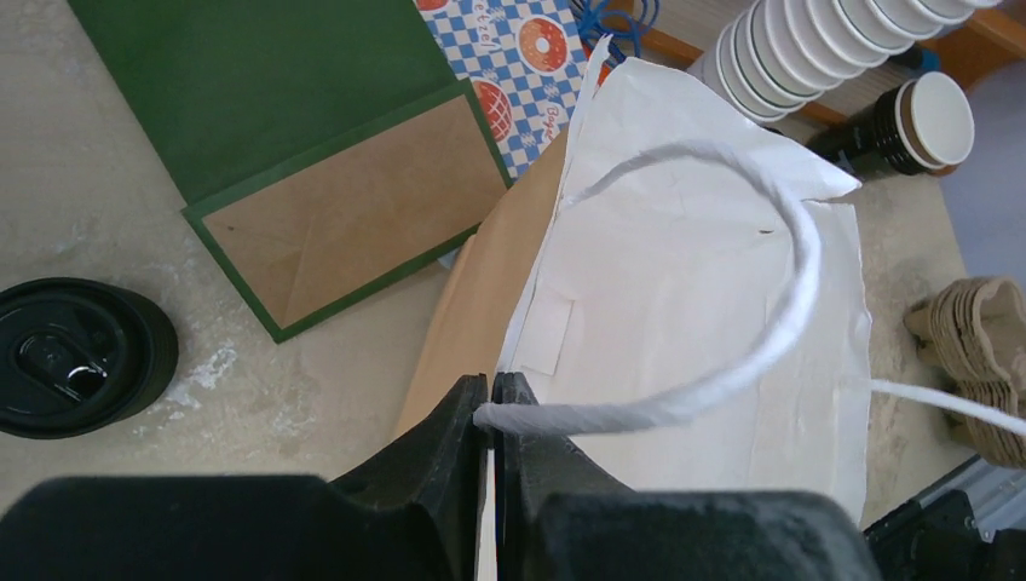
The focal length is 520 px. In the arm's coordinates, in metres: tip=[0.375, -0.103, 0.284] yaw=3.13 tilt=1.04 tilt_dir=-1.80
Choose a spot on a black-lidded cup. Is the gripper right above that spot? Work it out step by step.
Black-lidded cup: at (73, 357)
Going straight down, the gripper lands at: (383, 384)
Gap right in the picture ≈ -0.172 m
Gap up in the picture ≈ 0.012 m
Picture right, in the arm's axes = (cos(yaw), sin(yaw)) = (cos(3.13), sin(3.13)) = (-1.000, 0.012)
Picture up, in the arm's axes = (-sin(yaw), cos(yaw)) = (-0.012, -1.000)
Move = gap right * picture right + gap up * picture up = -0.172 * (-1.000, 0.012) + 0.012 * (-0.012, -1.000) = (0.172, -0.014) m
Goal = tip + move = (0.375, -0.103) + (0.172, -0.014) = (0.547, -0.117) m
Distance to move = sqrt(0.172^2 + (-0.014)^2) = 0.173 m
Lined up (within 0.02 m)? 0.173 >= 0.02, so no
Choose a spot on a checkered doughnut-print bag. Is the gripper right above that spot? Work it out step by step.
Checkered doughnut-print bag: at (531, 55)
Going straight down, the gripper lands at: (383, 384)
Gap right in the picture ≈ 0.099 m
Gap up in the picture ≈ 0.269 m
Picture right, in the arm's axes = (cos(yaw), sin(yaw)) = (cos(3.13), sin(3.13)) = (-1.000, 0.012)
Picture up, in the arm's axes = (-sin(yaw), cos(yaw)) = (-0.012, -1.000)
Move = gap right * picture right + gap up * picture up = 0.099 * (-1.000, 0.012) + 0.269 * (-0.012, -1.000) = (-0.102, -0.268) m
Goal = tip + move = (0.375, -0.103) + (-0.102, -0.268) = (0.273, -0.371) m
Distance to move = sqrt((-0.102)^2 + (-0.268)^2) = 0.287 m
Lined up (within 0.02 m)? 0.287 >= 0.02, so no
